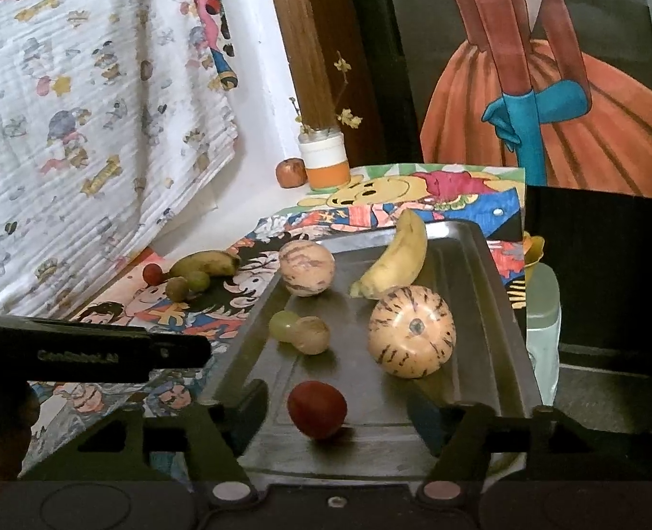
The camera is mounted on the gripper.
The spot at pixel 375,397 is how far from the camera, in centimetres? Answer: 20.4 centimetres.
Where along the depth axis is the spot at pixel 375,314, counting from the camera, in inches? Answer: 8.0 inches.
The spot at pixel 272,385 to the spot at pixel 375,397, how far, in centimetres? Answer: 7.5 centimetres.
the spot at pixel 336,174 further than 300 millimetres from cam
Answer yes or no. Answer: Yes.
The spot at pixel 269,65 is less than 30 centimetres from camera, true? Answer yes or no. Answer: No.
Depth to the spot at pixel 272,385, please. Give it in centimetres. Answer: 23.5 centimetres.
